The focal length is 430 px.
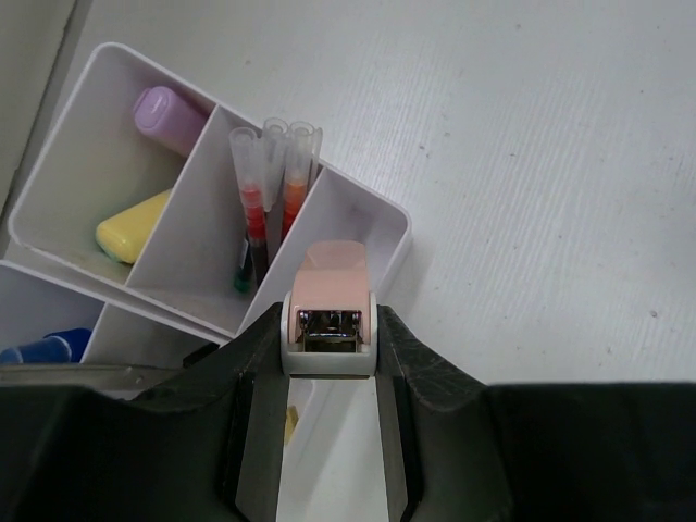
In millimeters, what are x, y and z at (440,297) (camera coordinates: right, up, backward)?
(59, -20, -279)

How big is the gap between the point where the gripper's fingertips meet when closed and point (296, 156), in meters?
0.080

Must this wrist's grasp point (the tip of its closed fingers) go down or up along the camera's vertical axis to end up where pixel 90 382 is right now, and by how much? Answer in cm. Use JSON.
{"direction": "down", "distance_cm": 3.6}

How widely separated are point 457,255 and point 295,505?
222 mm

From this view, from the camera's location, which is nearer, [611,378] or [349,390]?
[349,390]

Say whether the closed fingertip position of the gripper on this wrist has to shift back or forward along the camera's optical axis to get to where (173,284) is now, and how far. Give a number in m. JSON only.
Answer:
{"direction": "forward", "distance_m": 0.066}

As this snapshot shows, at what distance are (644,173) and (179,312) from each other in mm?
281

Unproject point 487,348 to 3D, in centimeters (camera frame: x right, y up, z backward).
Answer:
(8.7, -5.2, -27.2)

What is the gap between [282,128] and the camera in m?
0.185

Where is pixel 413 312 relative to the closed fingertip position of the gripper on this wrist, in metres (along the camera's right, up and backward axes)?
(0.047, -0.014, -0.131)

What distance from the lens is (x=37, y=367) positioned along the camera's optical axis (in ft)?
0.566

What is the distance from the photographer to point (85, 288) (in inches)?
7.32

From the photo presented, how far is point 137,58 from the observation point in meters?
0.179

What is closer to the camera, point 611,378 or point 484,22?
point 611,378

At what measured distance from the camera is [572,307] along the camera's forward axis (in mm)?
265

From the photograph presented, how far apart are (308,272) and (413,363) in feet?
0.162

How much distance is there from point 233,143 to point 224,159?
0.116 feet

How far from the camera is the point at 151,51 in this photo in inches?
12.78

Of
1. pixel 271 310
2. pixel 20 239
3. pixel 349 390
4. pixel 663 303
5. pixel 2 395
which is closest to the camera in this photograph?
pixel 2 395

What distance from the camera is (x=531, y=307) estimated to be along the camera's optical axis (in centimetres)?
26.9

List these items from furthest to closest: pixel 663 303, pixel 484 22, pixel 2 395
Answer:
pixel 484 22 → pixel 663 303 → pixel 2 395

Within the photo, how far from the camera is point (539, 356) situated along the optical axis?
0.874 ft

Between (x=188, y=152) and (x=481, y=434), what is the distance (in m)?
0.218

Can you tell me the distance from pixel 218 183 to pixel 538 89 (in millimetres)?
213

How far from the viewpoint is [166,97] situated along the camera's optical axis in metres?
0.185

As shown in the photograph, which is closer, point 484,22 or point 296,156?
point 296,156

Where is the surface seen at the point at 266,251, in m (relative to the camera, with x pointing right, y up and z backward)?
(-0.047, 0.009, -0.239)
